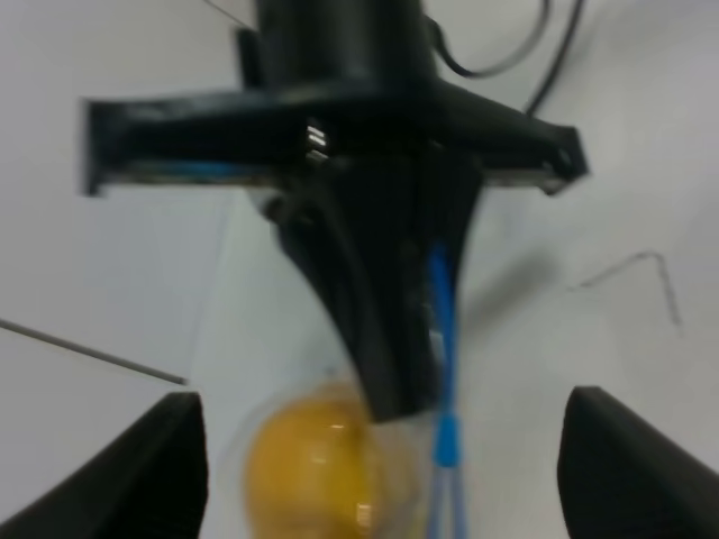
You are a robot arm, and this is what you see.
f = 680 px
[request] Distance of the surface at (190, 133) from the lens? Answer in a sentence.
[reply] Relative to the camera, the surface at (190, 133) sits at a depth of 0.184m.
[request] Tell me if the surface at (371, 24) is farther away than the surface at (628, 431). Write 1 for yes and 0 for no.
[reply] 1
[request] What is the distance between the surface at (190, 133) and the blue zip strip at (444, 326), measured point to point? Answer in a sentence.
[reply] A string stretched from the surface at (190, 133) to the blue zip strip at (444, 326) would measure 0.088m.
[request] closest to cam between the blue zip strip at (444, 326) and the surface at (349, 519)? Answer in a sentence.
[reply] Looking at the blue zip strip at (444, 326) and the surface at (349, 519), what sits nearer the lens is the blue zip strip at (444, 326).
